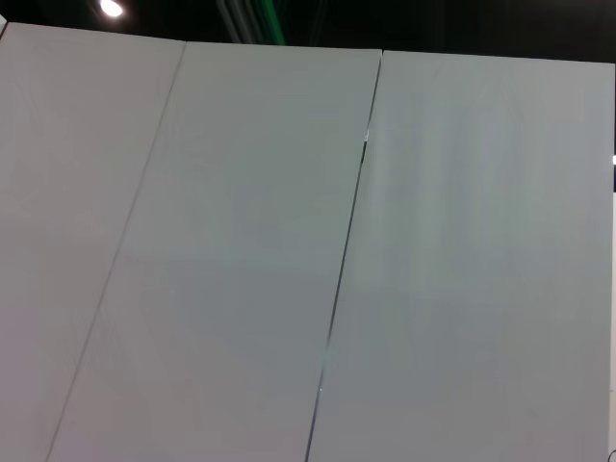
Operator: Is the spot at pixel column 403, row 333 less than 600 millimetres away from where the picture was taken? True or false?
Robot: False
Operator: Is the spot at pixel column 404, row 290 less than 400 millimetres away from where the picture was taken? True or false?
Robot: False
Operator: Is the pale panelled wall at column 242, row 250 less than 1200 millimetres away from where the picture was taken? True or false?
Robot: True
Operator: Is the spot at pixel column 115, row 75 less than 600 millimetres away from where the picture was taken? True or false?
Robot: False
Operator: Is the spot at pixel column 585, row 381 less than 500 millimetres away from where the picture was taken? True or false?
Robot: False
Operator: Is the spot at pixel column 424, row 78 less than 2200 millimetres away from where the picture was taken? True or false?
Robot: True
